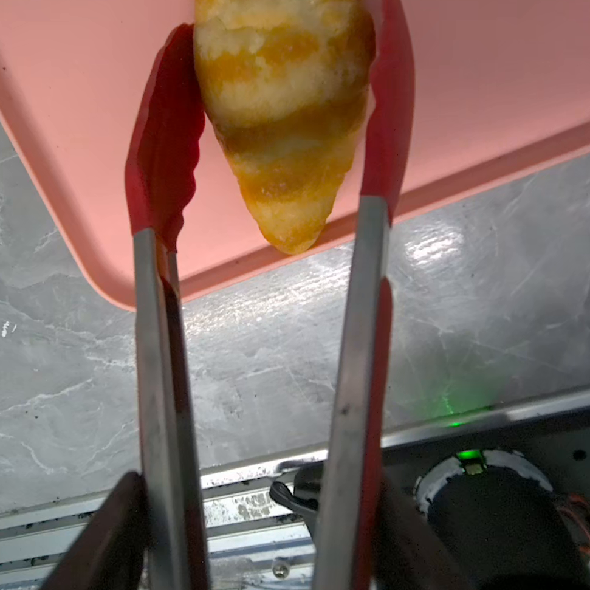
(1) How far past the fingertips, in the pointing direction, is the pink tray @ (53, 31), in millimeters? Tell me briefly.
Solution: 152 millimetres.
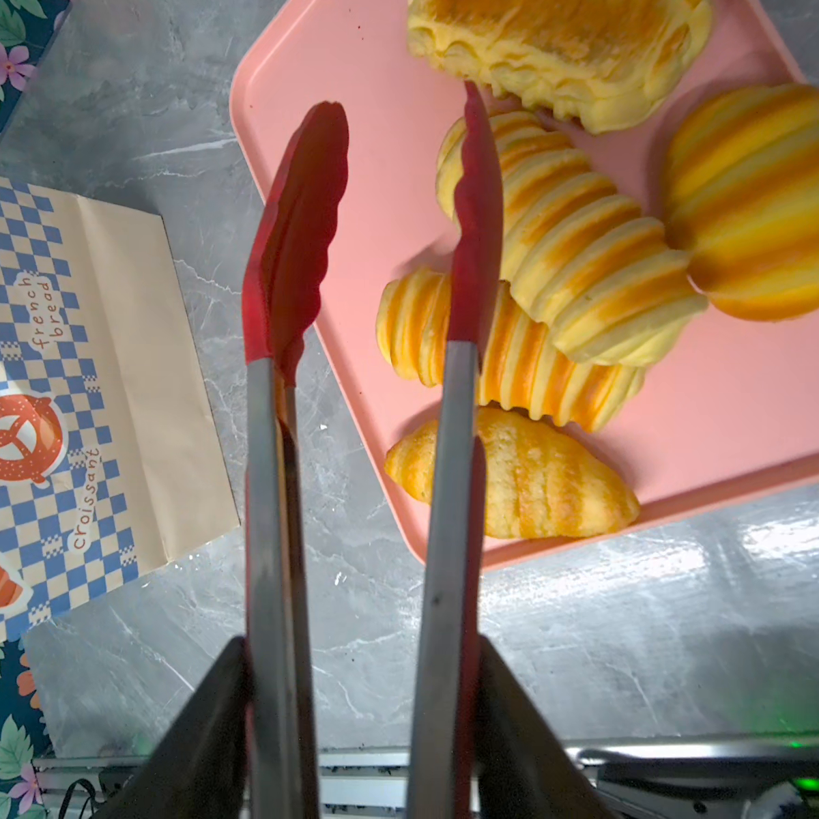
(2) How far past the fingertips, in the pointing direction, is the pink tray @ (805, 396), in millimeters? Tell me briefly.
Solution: 123 millimetres.
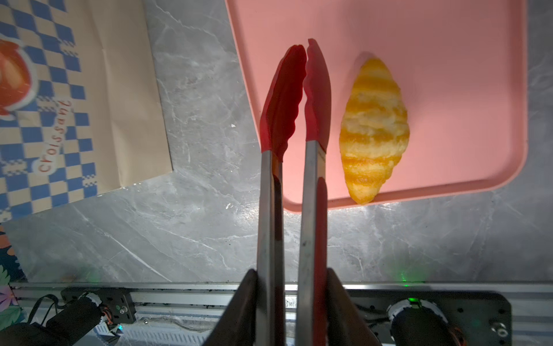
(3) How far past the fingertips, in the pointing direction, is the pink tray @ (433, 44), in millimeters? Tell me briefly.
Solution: 161 millimetres.
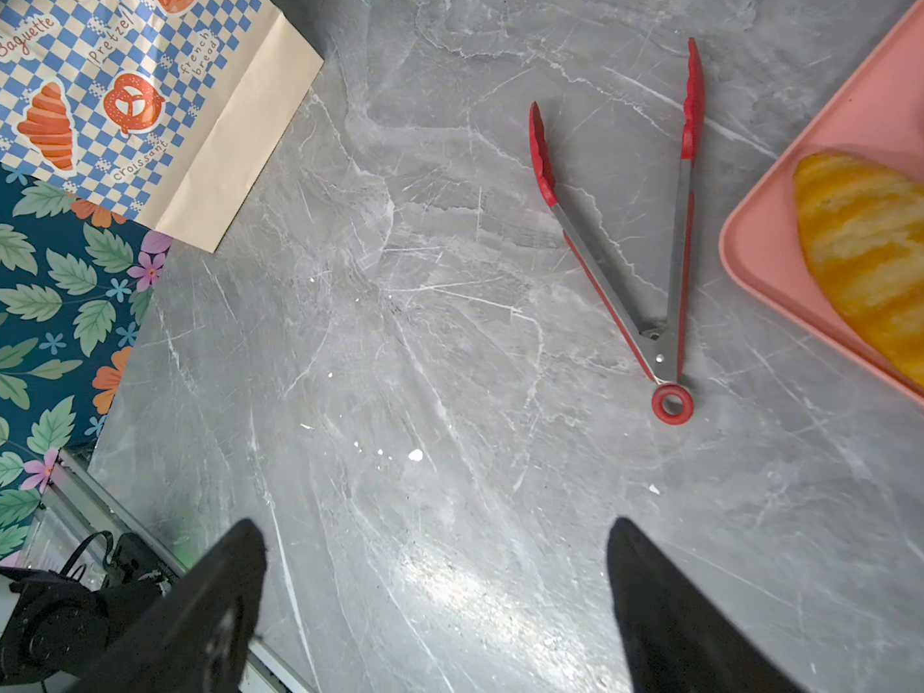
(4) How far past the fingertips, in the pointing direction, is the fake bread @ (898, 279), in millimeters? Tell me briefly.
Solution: 130 millimetres.
